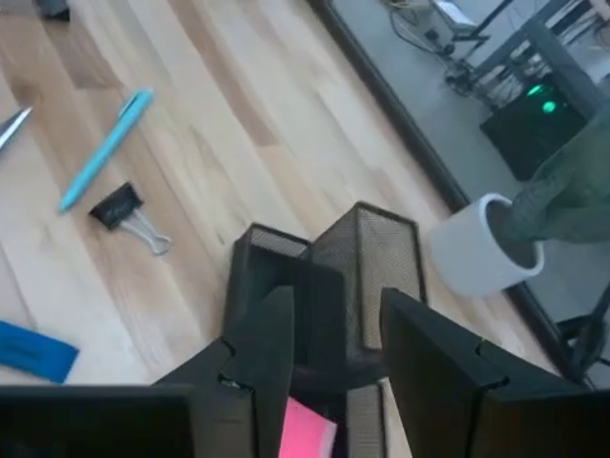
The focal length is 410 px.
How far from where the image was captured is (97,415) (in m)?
0.04

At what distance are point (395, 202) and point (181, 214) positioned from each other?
0.25 metres

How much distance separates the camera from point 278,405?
8.0cm

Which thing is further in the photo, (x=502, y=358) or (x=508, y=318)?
(x=508, y=318)

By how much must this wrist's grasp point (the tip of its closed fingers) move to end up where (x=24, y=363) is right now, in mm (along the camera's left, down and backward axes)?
(162, 54, -112)

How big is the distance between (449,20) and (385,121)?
2.75 m

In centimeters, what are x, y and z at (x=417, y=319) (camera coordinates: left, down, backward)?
(-2.3, 1.9, -8.4)

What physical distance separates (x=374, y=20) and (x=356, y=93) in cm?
245.5

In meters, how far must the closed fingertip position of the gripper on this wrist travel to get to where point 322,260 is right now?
0.20

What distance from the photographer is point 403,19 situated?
2.87 meters

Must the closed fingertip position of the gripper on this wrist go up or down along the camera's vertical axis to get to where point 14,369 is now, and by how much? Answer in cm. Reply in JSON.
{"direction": "down", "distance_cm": 5.8}

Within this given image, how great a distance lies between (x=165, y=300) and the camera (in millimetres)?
283

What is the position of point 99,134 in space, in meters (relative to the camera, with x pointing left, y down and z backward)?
(0.159, -0.073, -0.317)

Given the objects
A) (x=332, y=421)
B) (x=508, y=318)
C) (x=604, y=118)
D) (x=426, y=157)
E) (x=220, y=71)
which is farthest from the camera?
(x=426, y=157)

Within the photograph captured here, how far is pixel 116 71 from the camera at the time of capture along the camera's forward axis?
353 mm

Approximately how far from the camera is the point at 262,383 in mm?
63

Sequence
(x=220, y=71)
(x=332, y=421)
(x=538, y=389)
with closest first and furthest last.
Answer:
(x=538, y=389) < (x=332, y=421) < (x=220, y=71)

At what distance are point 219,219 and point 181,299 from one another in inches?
3.02

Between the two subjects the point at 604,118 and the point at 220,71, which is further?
the point at 220,71

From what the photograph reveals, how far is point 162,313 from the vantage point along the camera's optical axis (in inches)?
10.95

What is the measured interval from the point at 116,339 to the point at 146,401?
0.25 meters

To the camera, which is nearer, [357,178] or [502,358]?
[502,358]

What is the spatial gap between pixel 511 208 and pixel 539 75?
102.36 inches

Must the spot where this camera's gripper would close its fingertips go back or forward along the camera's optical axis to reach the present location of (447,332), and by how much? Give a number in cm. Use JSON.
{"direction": "back", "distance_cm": 3.1}

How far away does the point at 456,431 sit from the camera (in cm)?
6.6

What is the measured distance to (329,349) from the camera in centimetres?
27.9

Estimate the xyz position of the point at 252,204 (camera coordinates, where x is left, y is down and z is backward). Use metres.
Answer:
(0.046, -0.022, -0.362)
